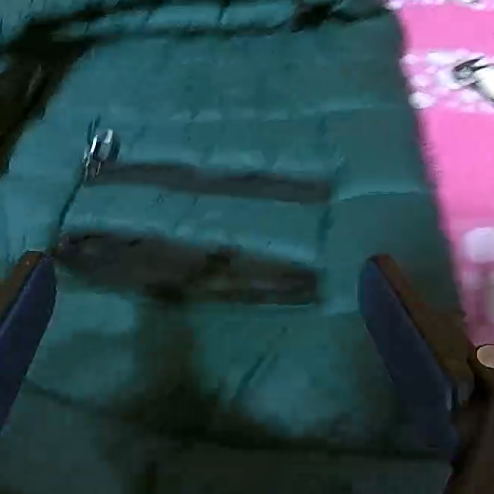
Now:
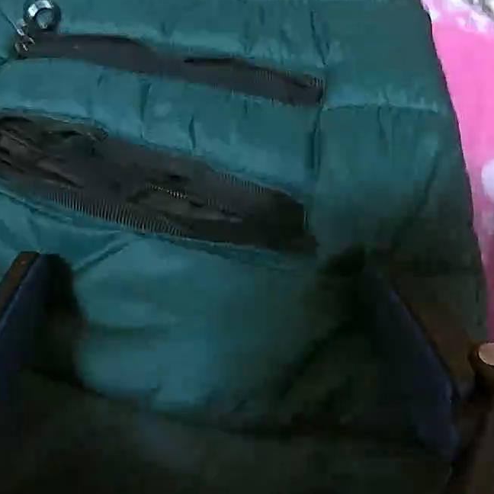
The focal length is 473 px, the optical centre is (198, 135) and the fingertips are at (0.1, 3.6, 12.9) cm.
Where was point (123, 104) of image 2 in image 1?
[176, 217]
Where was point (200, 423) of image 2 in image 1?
[224, 446]
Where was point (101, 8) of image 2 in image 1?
[152, 137]
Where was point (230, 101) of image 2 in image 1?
[258, 207]
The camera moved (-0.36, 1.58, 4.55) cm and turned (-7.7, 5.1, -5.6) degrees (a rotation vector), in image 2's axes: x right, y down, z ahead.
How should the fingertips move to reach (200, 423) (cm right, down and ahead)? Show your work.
Match in image 1: (224, 446)
Lens distortion: too large to triangulate
Estimated depth ≈ 8.7 cm
Right of the camera ≈ 0.0 cm
Down from the camera ≈ 6.1 cm
From the fingertips = (right, down, depth) − fingertips = (0.0, 6.1, 8.7) − (0.1, 3.6, 12.9) = (-0.1, 2.5, -4.2) cm
Between the fingers? maybe
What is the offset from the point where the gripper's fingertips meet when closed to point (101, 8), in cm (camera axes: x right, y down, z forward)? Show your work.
Match in image 1: (152, 137)
Lens distortion: too large to triangulate
Estimated depth ≈ 17.6 cm
Right of the camera ≈ -3.8 cm
Down from the camera ≈ -4.9 cm
From the fingertips = (right, down, depth) − fingertips = (-3.8, -4.9, 17.6) − (0.1, 3.6, 12.9) = (-3.9, -8.5, 4.7) cm
Between the fingers? no
